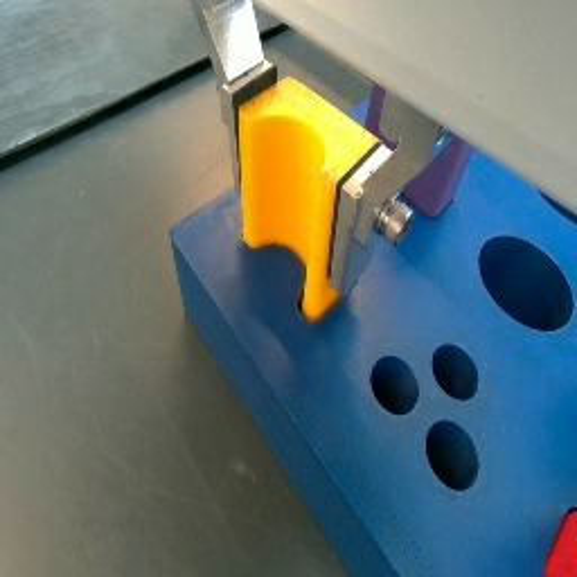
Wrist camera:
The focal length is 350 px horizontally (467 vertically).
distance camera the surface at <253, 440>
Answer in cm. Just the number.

17.4

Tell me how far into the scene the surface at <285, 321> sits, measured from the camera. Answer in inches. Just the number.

5.9

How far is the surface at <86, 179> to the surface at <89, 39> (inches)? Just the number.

3.6

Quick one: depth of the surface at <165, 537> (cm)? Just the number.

15.3

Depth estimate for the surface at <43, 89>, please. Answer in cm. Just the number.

25.6

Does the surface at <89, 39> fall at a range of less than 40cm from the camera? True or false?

True.

